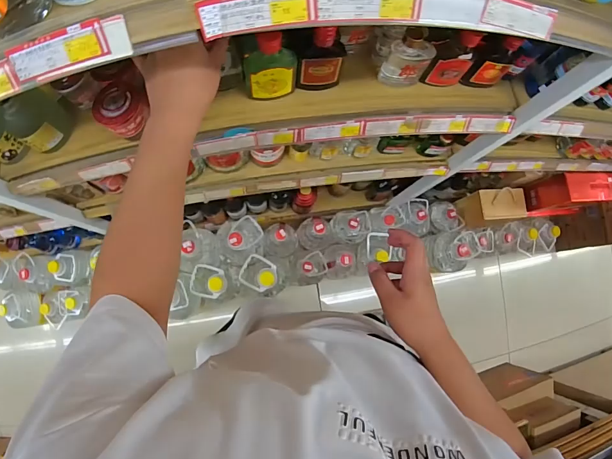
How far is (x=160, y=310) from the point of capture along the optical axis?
40.4 centimetres

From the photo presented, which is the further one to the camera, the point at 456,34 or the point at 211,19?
the point at 456,34

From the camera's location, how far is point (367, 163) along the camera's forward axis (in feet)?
2.917

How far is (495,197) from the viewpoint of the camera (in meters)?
1.262

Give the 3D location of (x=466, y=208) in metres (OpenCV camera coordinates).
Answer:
(0.569, -0.083, 1.325)

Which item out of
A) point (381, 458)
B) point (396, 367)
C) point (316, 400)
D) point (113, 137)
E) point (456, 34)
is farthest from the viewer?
point (113, 137)

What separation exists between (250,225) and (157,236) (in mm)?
907

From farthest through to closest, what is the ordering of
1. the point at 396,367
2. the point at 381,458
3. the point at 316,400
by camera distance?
1. the point at 396,367
2. the point at 316,400
3. the point at 381,458

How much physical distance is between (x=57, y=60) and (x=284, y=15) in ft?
0.638

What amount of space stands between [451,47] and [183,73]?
1.220ft

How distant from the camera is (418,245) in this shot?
461mm

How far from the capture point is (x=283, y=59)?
1.578 ft

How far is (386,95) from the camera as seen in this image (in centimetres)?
58.2

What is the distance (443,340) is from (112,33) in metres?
0.444

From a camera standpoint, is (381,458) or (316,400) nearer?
(381,458)

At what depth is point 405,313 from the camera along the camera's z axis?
0.421 meters

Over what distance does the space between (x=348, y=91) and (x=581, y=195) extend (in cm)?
99.4

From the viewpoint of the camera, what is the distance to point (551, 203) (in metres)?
1.225

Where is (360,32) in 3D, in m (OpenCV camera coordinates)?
(0.087, -0.296, 0.536)

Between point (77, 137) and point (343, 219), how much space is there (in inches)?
37.53

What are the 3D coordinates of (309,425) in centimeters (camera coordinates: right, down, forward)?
(0.4, 12.3, 22.8)

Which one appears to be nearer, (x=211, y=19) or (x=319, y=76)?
(x=211, y=19)

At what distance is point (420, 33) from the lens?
0.466 m
